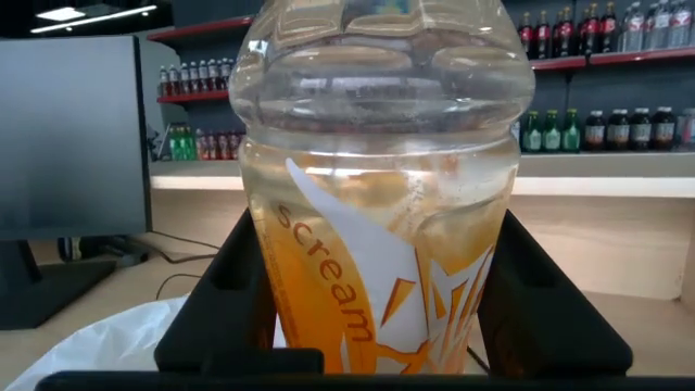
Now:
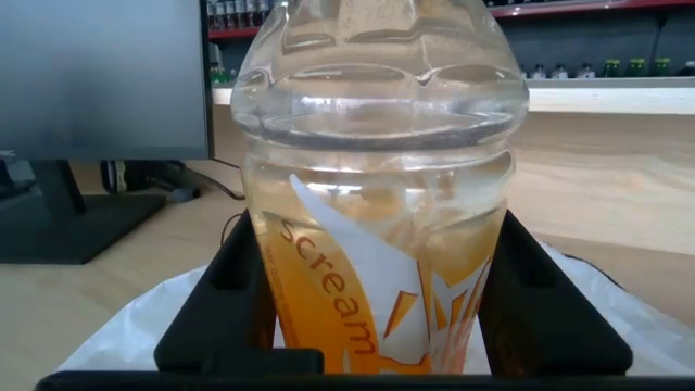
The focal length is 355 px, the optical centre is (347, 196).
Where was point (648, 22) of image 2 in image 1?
[559, 78]
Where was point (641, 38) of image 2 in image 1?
[553, 93]
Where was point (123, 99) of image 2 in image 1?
[74, 188]
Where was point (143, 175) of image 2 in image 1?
[97, 244]
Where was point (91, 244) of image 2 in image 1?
[43, 310]
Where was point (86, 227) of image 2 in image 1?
[40, 294]
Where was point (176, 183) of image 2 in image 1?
[126, 249]
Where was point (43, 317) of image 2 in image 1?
out of view
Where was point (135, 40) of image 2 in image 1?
[85, 143]
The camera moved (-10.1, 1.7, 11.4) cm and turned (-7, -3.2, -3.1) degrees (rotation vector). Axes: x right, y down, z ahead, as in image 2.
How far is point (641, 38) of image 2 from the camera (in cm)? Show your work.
In image 1: (553, 93)
Lens distortion: small
With the camera's turn undone = (553, 93) rotated by (7, 3.2, 3.1) degrees = (597, 52)
Disparity in x = 597 - 641 = -44 px
Pixels from centre = 597 - 347 = 250 px
Depth = (focal length * move right - pixels from centre * move ahead) / disparity = (355 * (-10.1) - 250 * 11.4) / (-44) = (-3585.5 - 2850) / (-44) = -6435.5 / (-44) = 146.3 cm
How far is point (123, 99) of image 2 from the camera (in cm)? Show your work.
In image 1: (74, 188)
Lens distortion: small
With the camera's turn undone = (74, 188) rotated by (7, 3.2, 3.1) degrees = (103, 132)
Disparity in y = 132 - 99 = 33 px
Pixels from centre = 132 - 196 = -64 px
Depth = (focal length * move down - pixels from centre * move ahead) / disparity = (355 * 1.7 - (-64) * 11.4) / 33 = (603.5 - (-729.6)) / 33 = 1333.1 / 33 = 40.4 cm
